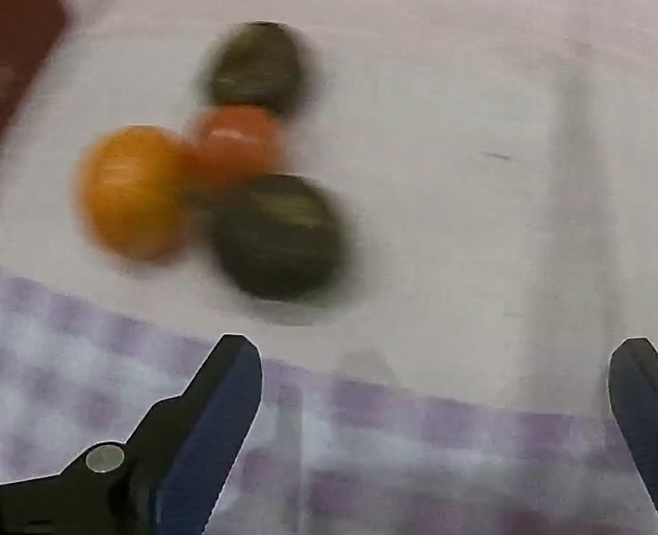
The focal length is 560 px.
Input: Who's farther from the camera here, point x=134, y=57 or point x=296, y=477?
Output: point x=134, y=57
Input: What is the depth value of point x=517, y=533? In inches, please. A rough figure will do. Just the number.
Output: 5
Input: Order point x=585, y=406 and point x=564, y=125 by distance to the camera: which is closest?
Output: point x=585, y=406
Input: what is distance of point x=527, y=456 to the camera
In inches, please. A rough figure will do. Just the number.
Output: 5
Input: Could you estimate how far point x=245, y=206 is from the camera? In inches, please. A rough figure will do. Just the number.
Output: 6
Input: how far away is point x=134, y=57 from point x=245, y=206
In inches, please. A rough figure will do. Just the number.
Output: 5
